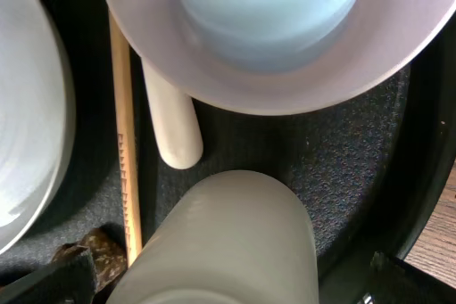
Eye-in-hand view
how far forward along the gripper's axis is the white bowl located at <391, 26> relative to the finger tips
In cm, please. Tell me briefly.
Approximately 4.3 centimeters.
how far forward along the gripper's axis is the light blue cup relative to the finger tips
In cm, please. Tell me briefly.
Approximately 7.6 centimeters.
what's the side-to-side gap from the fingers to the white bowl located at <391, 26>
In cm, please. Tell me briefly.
Roughly 5.8 centimeters right for the white bowl located at <391, 26>.
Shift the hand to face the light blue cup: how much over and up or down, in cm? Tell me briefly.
About 1.7 centimeters right and 6.8 centimeters up.
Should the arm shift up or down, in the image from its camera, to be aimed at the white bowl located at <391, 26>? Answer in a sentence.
Move the hand up.
